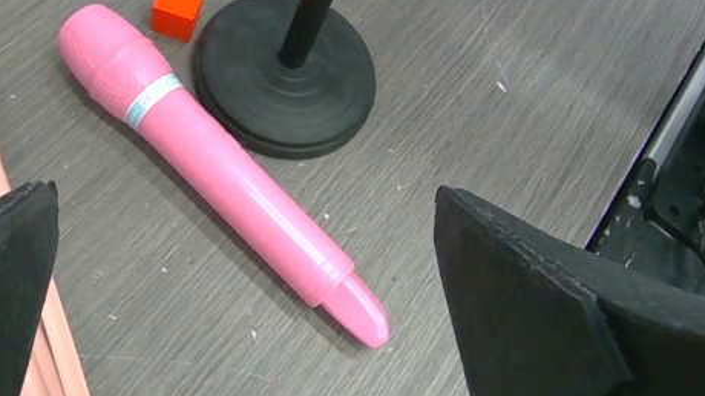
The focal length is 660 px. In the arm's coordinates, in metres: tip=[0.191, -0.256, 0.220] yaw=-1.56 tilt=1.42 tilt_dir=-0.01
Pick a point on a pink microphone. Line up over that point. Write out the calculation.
Pink microphone: at (118, 63)
Where the gripper would land: (178, 372)
Error right in the picture ≈ -0.043 m
Error up in the picture ≈ 0.143 m
Picture right, in the arm's axes = (cos(yaw), sin(yaw)) = (cos(-1.56), sin(-1.56)) = (0.011, -1.000)
Picture up, in the arm's axes = (-sin(yaw), cos(yaw)) = (1.000, 0.011)
Move = error right * picture right + error up * picture up = -0.043 * (0.011, -1.000) + 0.143 * (1.000, 0.011) = (0.143, 0.045) m
New position = tip + move = (0.191, -0.256) + (0.143, 0.045) = (0.334, -0.211) m
Length of the move = sqrt(0.143^2 + 0.045^2) = 0.150 m
Lined up already (within 0.02 m)? 0.150 >= 0.02, so no
